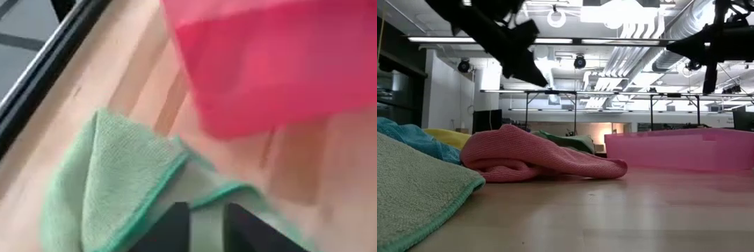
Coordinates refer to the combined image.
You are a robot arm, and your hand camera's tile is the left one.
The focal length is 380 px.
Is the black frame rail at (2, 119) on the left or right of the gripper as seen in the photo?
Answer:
left
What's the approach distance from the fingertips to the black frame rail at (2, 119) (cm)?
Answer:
25.8
